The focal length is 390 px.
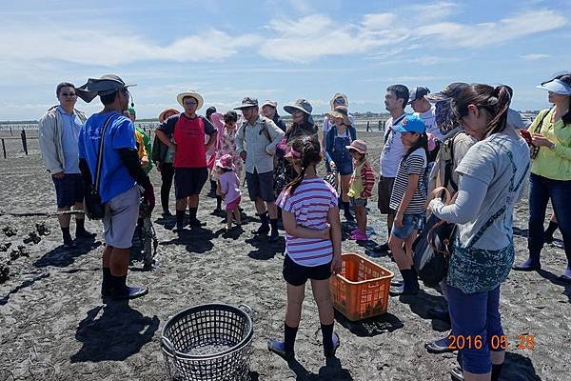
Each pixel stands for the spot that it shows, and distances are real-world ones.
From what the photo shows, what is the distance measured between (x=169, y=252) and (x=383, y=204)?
3.37m

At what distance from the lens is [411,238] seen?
4641 mm

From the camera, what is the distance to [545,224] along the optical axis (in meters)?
7.28

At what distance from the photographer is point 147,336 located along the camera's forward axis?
152 inches

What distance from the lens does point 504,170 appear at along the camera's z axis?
90.0 inches

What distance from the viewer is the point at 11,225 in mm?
7512

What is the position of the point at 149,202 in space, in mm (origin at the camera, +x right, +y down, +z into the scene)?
(-1604, 141, 4609)

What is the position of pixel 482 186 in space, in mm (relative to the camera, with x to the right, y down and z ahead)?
(1136, -25, 2242)

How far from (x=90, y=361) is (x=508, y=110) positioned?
386 cm

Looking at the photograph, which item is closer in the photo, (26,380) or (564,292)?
(26,380)

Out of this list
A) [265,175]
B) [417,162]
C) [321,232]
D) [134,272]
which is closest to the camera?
[321,232]

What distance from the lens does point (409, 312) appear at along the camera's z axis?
4.25 m

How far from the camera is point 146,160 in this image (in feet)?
19.6

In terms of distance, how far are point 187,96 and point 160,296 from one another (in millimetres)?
3516

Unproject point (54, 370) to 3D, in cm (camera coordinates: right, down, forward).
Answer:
(-200, 155, 338)

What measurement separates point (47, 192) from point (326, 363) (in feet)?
33.2

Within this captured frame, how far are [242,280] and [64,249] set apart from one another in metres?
3.21

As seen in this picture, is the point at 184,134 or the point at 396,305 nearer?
the point at 396,305

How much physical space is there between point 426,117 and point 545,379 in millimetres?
3520

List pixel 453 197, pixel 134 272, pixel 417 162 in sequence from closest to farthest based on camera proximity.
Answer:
pixel 453 197 → pixel 417 162 → pixel 134 272

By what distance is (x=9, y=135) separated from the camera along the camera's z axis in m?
48.1

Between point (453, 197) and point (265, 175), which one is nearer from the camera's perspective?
point (453, 197)

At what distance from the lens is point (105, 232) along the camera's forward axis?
4367mm
